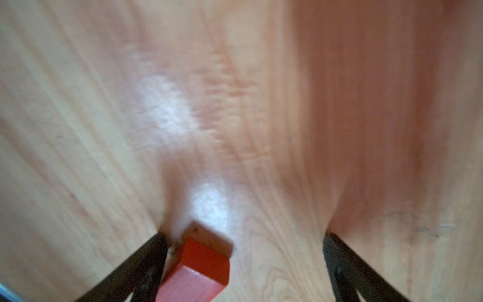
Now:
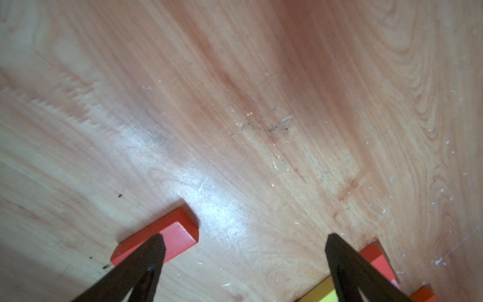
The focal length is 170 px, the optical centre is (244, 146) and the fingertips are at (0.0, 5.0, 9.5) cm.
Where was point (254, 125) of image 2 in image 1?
[404, 217]
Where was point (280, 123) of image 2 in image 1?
[435, 227]
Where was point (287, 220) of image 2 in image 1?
out of view
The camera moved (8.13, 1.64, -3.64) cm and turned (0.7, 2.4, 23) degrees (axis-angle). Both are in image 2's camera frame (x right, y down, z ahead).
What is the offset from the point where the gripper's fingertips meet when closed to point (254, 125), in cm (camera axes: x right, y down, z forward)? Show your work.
Match in image 1: (404, 217)
Lens distortion: small
With the camera's turn undone = (404, 217) rotated by (-0.7, -2.4, -23) degrees = (406, 152)
Parallax in x = 406 - 254 = 152 px
Pixels from centre = 406 - 244 = 162 px
Depth = (focal length * move right - pixels from centre * move ahead) / parallax = (170 * 8.13 - 162 * (-3.64)) / 152 = (1382.1 - (-589.68)) / 152 = 1971.78 / 152 = 13.0 cm
Right of the camera = (x - centre x) * depth / focal length = (254 - 244) * 13.0 / 170 = 0.8 cm
Down from the camera = (y - centre y) * depth / focal length = (125 - 146) * 13.0 / 170 = -1.6 cm
Offset = (right, down, depth) - fingertips = (0.8, -1.6, 13.0) - (0.0, 5.0, 9.5) = (0.8, -6.6, 3.5) cm
Would closing now pinch that exact spot? no
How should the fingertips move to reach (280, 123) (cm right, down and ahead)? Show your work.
Match in image 1: (435, 227)
Lens distortion: small
With the camera's turn undone = (435, 227) rotated by (-0.7, -2.4, -23) degrees = (436, 149)
Parallax in x = 436 - 280 = 156 px
Pixels from centre = 436 - 244 = 192 px
Depth = (focal length * move right - pixels from centre * move ahead) / parallax = (170 * 8.13 - 192 * (-3.64)) / 156 = (1382.1 - (-698.88)) / 156 = 2080.98 / 156 = 13.3 cm
Right of the camera = (x - centre x) * depth / focal length = (280 - 244) * 13.3 / 170 = 2.8 cm
Down from the camera = (y - centre y) * depth / focal length = (123 - 146) * 13.3 / 170 = -1.8 cm
Offset = (right, down, depth) - fingertips = (2.8, -1.8, 13.3) - (0.0, 5.0, 9.5) = (2.8, -6.8, 3.8) cm
Would closing now pinch that exact spot? no
